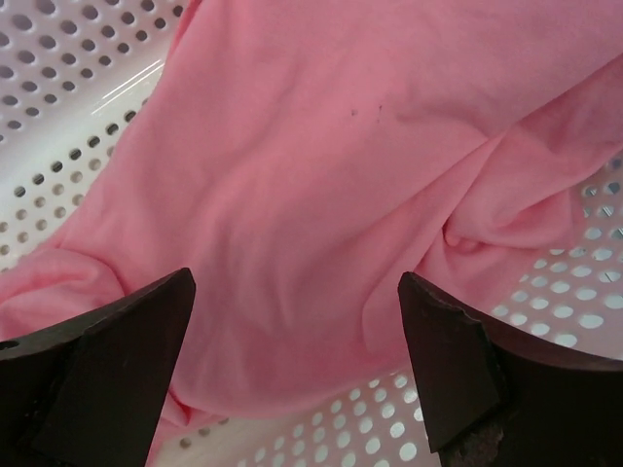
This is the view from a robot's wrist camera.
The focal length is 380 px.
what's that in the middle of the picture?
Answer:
it's a crumpled piece of soft pink fabric, maybe a garment.
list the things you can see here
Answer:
pink cloth, white perforated basket, two dark gripper fingers
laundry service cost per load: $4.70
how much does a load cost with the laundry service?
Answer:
it costs $4.70 per load.
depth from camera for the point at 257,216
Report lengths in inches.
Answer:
7.2 inches
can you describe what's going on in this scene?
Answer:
a crumpled pink cloth is lying in a white container with lots of small round holes in it. two dark gripper fingers reach in from the bottom left and bottom right corners, on either side of the cloth.
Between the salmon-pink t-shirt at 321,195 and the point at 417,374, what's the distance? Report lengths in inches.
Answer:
3.5 inches
